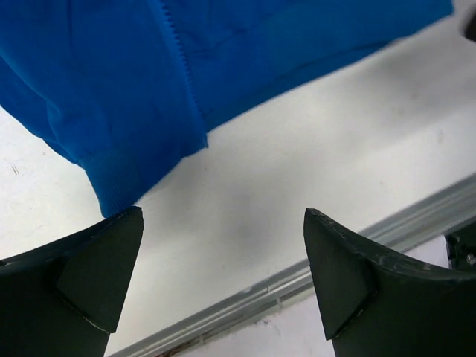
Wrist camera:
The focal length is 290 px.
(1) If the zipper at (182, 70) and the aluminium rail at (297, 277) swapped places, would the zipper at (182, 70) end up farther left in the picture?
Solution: no
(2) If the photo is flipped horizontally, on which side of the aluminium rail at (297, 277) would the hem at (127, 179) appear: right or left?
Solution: right
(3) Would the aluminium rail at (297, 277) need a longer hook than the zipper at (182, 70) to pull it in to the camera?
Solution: yes
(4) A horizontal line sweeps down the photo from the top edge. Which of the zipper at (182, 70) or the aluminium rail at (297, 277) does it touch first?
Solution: the zipper
